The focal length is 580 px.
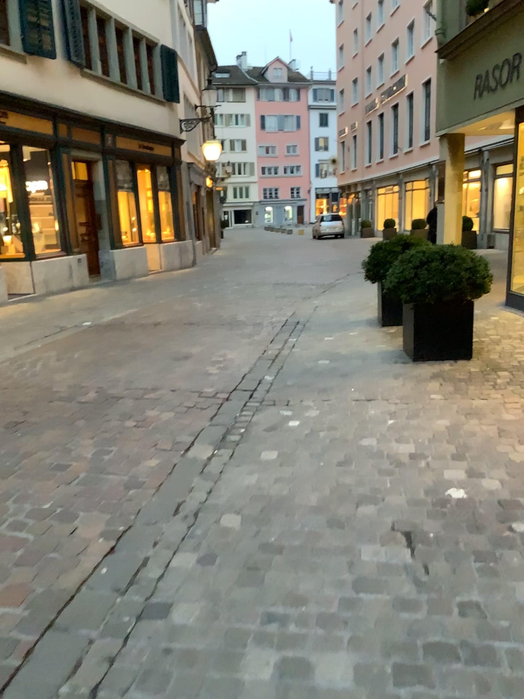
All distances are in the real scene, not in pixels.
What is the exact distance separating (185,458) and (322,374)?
6.05 feet

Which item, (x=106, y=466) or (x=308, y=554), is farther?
(x=106, y=466)

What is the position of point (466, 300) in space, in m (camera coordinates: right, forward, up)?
(1.72, 4.82, 0.35)

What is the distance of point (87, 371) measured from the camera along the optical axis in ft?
15.9

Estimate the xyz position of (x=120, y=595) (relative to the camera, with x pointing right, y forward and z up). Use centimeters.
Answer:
(-50, 205, -90)

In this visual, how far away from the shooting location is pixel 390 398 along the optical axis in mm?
4023

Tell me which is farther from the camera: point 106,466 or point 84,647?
point 106,466

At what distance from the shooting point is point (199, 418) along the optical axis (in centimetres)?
383

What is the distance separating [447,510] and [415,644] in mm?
856

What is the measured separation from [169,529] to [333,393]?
80.2 inches

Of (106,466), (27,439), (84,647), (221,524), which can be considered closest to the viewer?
(84,647)

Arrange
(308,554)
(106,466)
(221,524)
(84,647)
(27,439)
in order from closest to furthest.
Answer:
1. (84,647)
2. (308,554)
3. (221,524)
4. (106,466)
5. (27,439)

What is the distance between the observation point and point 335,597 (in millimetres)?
1971

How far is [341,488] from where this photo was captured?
275 cm

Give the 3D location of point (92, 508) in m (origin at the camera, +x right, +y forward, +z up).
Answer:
(-0.77, 2.66, -0.77)

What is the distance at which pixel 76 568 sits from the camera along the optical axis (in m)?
2.22

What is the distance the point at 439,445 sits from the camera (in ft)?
10.4

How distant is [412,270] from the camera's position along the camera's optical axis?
4957mm

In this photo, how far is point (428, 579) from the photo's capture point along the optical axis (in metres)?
2.04

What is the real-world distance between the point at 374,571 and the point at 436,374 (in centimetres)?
269

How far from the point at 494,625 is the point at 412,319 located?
11.2 ft

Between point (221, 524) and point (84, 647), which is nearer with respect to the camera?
point (84, 647)

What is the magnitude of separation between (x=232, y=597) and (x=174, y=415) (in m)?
1.97
